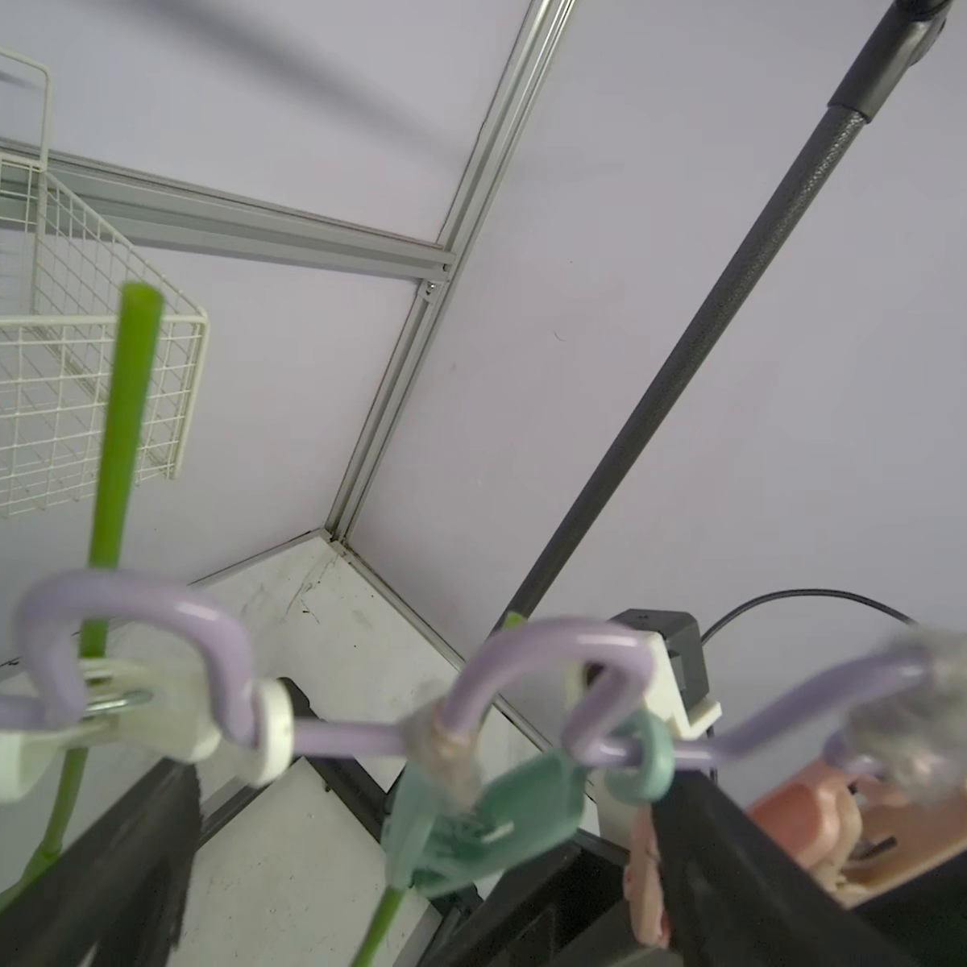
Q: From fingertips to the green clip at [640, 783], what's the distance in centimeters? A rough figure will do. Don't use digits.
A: Three centimetres.
